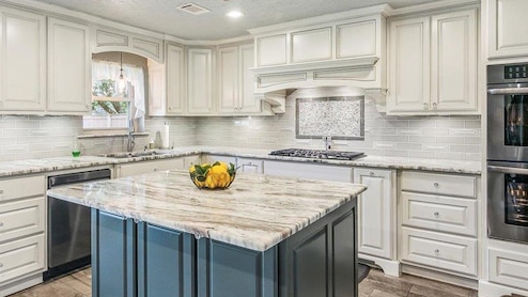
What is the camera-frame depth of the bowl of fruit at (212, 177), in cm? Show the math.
Edge pixels: (189, 177), (236, 174)
Real size parallel to the image plane ≈ 27.2 cm
Apparent size = √((236 - 189)² + (177 - 174)²) = 47 px
Focal length ≈ 360 px
Distance = focal length · real size / apparent size = 360 · 27.2 / 47 = 208.3 cm
